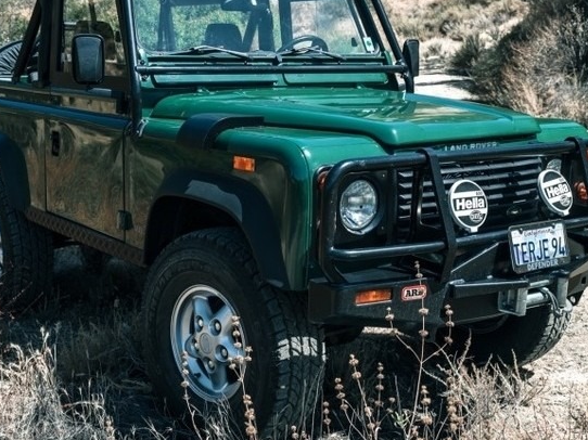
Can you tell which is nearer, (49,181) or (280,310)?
(280,310)

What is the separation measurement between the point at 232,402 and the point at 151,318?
56cm

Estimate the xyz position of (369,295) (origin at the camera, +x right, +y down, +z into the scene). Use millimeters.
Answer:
(256, 256, 3227)

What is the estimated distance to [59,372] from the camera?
14.5 ft

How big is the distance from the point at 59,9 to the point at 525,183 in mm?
2571

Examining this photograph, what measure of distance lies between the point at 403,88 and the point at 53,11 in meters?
1.91

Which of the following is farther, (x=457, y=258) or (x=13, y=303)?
(x=13, y=303)

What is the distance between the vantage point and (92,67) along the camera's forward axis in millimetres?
4036

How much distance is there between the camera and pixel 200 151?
3695mm

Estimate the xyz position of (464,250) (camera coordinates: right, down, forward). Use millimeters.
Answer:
(619, 111, 3441)

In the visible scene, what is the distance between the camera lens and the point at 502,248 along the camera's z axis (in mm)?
3515

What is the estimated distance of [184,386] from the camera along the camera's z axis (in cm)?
351

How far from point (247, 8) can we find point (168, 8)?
0.46 metres

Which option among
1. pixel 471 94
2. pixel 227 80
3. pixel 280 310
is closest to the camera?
pixel 280 310

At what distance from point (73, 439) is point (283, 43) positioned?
2.17 meters

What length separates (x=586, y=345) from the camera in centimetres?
511

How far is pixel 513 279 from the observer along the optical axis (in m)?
3.53

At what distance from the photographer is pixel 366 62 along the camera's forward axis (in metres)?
4.93

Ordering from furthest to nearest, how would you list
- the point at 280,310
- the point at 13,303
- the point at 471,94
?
the point at 471,94
the point at 13,303
the point at 280,310

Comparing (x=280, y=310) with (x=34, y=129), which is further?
(x=34, y=129)

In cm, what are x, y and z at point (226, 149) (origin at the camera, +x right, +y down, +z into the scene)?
(-26, -27, 354)

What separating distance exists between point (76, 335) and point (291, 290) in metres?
2.02

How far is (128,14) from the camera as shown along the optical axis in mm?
4221
